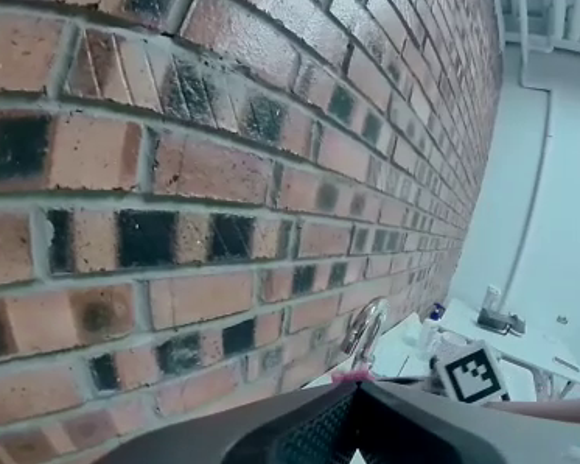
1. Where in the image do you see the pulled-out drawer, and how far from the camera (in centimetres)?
I'd need a view that shows the pulled-out drawer, and this one doesn't.
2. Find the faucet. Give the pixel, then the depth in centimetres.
[361, 332], 29.0 centimeters
